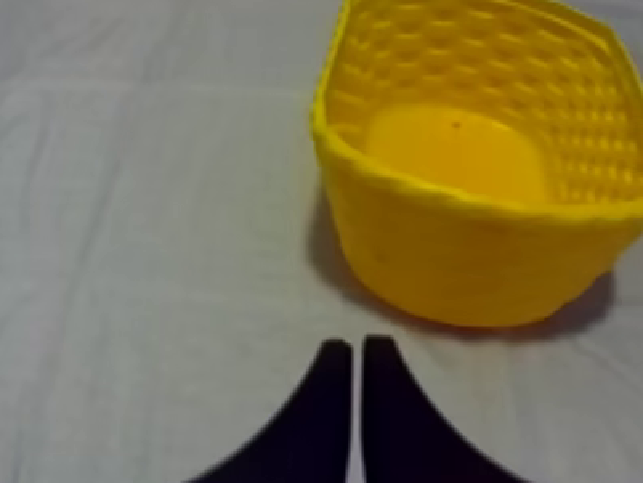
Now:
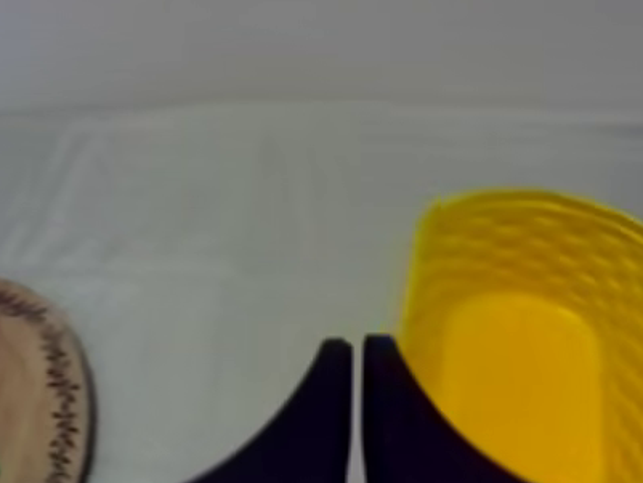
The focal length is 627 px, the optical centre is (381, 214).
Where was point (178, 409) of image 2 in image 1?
[63, 203]
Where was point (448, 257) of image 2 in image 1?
[375, 44]
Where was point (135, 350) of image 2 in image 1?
[22, 150]
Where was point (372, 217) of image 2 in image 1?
[290, 43]
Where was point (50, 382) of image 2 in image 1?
out of view
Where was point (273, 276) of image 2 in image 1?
[181, 86]
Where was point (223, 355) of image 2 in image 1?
[120, 151]
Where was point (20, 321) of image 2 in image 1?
out of view
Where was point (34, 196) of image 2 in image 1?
out of view
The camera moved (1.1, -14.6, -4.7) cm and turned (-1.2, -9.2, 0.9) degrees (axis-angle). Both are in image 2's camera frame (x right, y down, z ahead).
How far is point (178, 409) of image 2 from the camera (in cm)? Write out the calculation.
In image 1: (63, 203)
Lens distortion: too large to triangulate
Depth: about 40.1 cm
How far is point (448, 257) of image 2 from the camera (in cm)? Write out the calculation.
In image 1: (375, 44)
Lens distortion: small
Corrected for the turn = (375, 44) rotated by (1.2, 9.2, -0.9) degrees = (474, 27)
Shift in y = 27 - 257 = -230 px
Pixels from centre = 27 - 214 = -187 px
Depth = (focal length * move down - pixels from centre * move ahead) / shift = (627 * (-14.6) - (-187) * (-4.7)) / (-230) = (-9154.2 - 878.9) / (-230) = -10033.1 / (-230) = 43.6 cm
